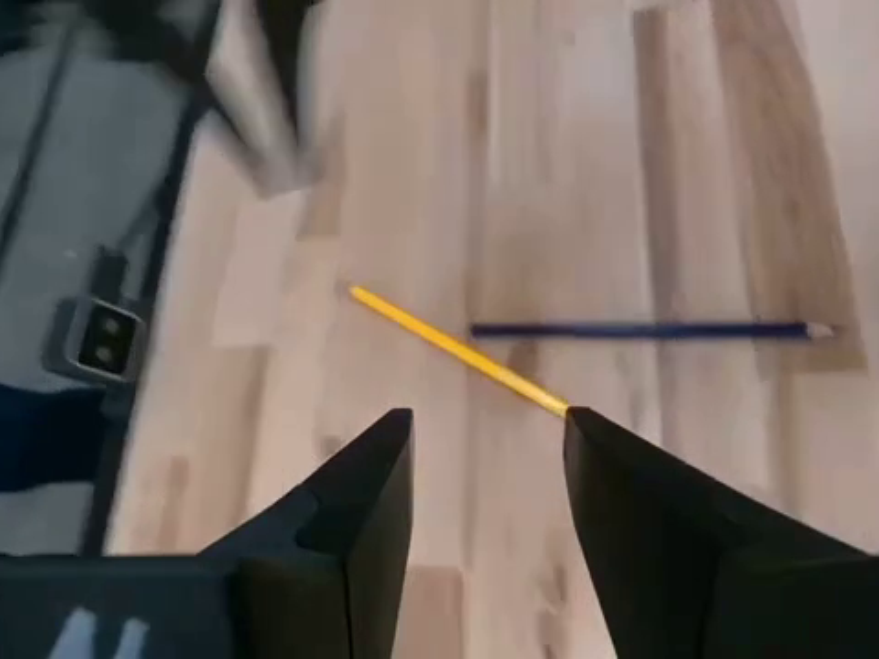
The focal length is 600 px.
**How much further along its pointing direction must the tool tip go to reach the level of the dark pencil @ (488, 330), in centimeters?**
~20.5 cm

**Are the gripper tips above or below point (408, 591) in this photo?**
Above

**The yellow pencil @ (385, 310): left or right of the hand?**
Left

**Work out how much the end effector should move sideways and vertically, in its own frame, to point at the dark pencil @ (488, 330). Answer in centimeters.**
Right: 1.5 cm and down: 5.7 cm

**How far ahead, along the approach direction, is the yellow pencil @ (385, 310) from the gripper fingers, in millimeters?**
~230 mm

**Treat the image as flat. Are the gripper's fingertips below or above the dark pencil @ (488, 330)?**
Below

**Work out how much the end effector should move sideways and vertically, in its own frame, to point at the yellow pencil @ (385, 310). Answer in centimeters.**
Left: 4.2 cm and down: 5.4 cm

